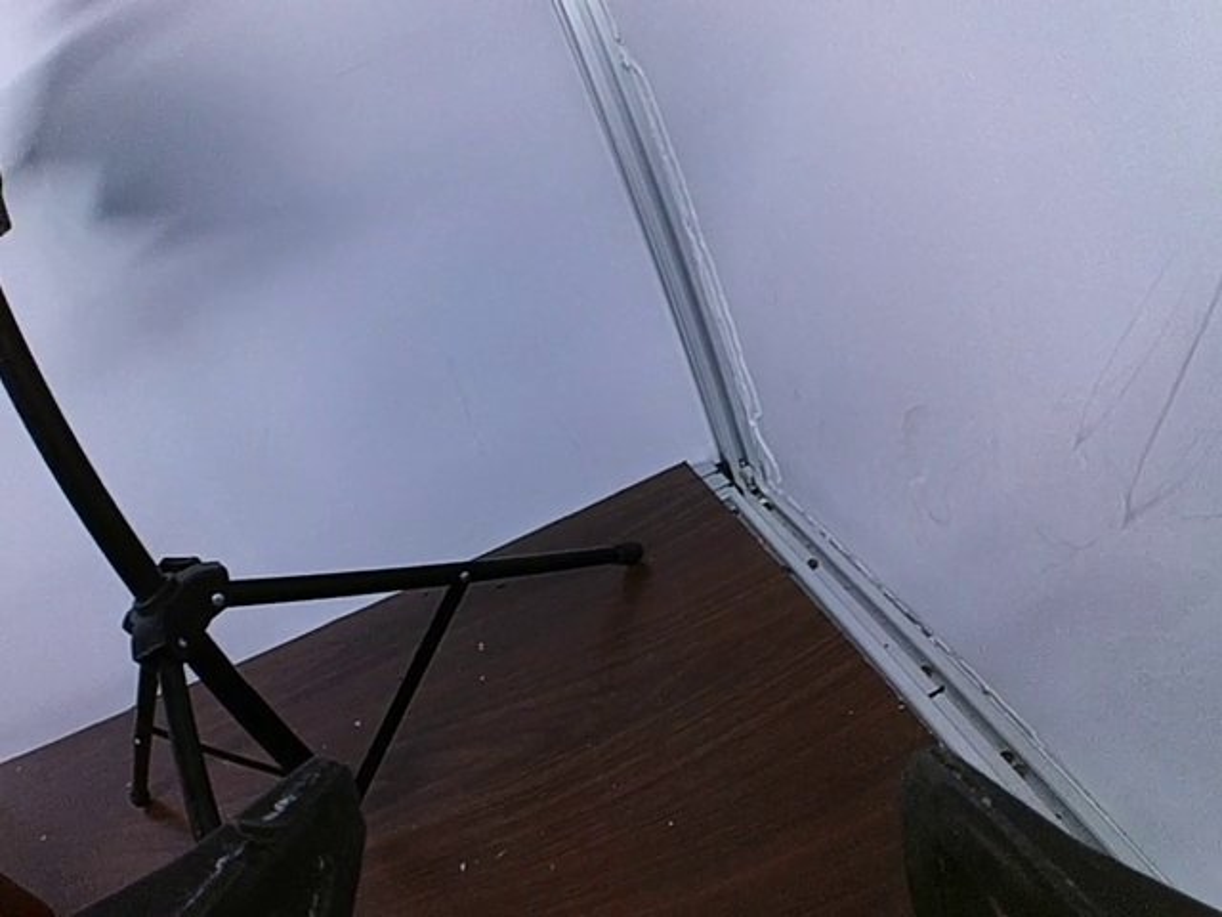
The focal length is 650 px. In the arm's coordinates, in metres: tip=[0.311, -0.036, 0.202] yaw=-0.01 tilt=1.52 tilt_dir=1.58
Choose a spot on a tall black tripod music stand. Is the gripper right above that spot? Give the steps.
Tall black tripod music stand: at (180, 593)
Going straight down, the gripper lands: below the image
Offset right in the image ≈ -0.216 m
Offset up in the image ≈ 0.134 m
Image right, in the arm's axes = (cos(yaw), sin(yaw)) = (cos(-0.01), sin(-0.01)) = (1.000, -0.010)
Image up, in the arm's axes = (-sin(yaw), cos(yaw)) = (0.010, 1.000)
Move = offset right * image right + offset up * image up = -0.216 * (1.000, -0.010) + 0.134 * (0.010, 1.000) = (-0.215, 0.136) m
Goal = tip + move = (0.311, -0.036) + (-0.215, 0.136) = (0.096, 0.100) m
Distance to move = sqrt((-0.215)^2 + 0.136^2) = 0.254 m
Lined up (within 0.02 m)? 0.254 >= 0.02, so no
